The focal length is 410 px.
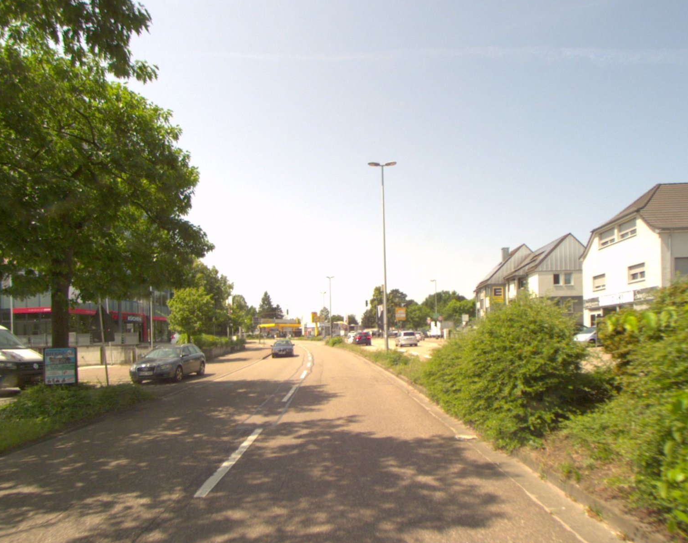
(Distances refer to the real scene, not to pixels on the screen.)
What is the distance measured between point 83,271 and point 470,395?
434 inches

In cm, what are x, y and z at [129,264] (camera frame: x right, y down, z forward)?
(-655, -13, 1288)

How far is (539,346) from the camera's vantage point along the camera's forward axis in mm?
5115

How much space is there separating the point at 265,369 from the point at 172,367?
705 cm

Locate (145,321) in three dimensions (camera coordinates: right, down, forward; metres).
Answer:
(-22.91, 5.92, 47.40)

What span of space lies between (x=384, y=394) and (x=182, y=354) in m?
9.31

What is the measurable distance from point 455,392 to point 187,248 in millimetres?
9772

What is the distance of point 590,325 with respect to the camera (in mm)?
36260

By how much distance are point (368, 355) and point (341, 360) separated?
6.28ft

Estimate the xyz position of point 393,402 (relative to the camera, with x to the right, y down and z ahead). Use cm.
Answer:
(120, 317, 961)

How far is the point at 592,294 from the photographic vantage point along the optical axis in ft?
119

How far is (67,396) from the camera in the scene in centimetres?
949

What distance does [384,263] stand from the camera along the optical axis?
21800 mm

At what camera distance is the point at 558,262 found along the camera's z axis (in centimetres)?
4792

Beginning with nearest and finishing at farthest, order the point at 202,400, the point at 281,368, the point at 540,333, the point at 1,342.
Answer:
the point at 540,333 → the point at 202,400 → the point at 1,342 → the point at 281,368

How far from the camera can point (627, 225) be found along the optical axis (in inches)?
1280

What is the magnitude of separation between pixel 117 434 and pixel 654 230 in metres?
34.0

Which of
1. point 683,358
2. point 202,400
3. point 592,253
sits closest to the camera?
point 683,358

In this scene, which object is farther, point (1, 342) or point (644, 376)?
point (1, 342)

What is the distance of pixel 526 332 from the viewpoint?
5.37m

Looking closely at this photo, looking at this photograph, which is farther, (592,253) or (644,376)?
(592,253)

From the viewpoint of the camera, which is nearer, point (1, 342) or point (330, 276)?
point (1, 342)

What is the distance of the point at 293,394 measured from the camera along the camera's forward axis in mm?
11868
